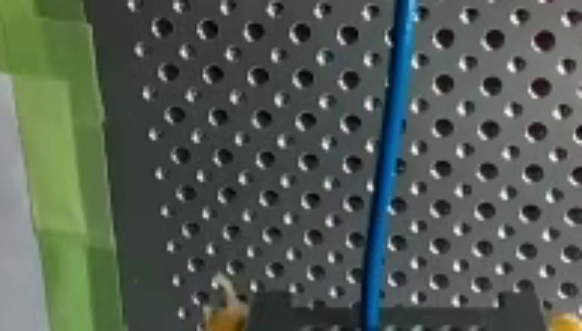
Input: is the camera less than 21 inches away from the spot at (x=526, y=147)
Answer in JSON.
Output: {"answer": true}
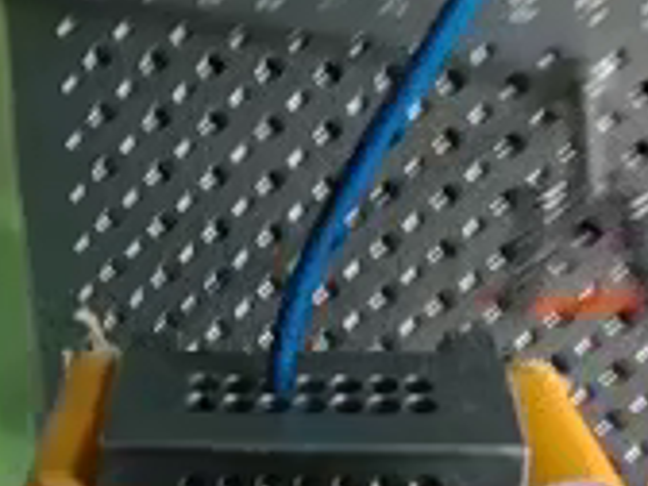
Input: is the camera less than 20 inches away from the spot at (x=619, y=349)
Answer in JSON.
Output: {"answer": true}
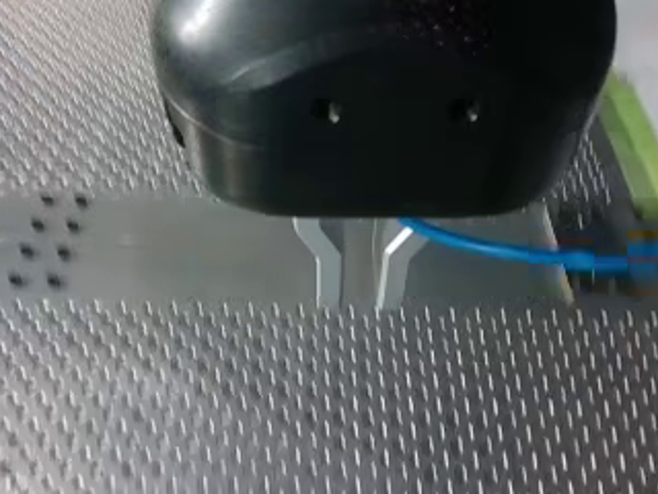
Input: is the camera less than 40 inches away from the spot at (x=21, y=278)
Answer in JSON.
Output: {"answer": true}
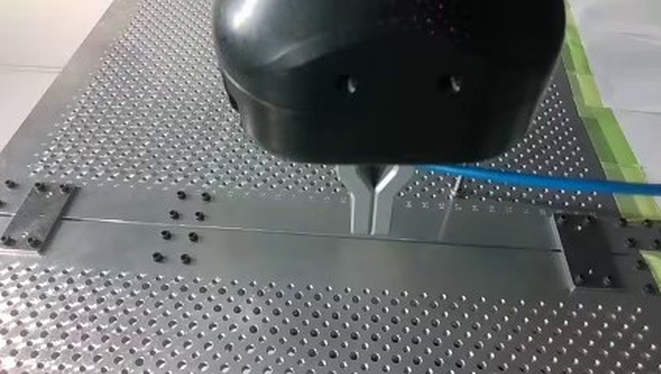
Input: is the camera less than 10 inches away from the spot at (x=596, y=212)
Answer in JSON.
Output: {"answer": false}
